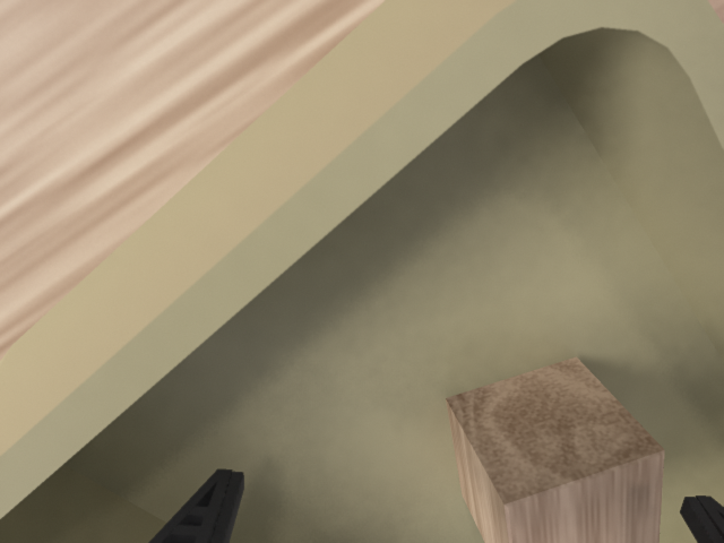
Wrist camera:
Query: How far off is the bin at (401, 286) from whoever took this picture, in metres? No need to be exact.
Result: 0.15
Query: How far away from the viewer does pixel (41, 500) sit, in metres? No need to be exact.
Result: 0.13
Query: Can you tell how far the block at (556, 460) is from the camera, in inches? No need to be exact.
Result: 5
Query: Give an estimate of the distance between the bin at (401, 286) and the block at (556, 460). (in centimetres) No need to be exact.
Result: 5
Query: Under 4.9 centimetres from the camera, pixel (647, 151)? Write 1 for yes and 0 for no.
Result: 0
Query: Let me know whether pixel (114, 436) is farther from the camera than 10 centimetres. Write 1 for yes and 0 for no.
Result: 1
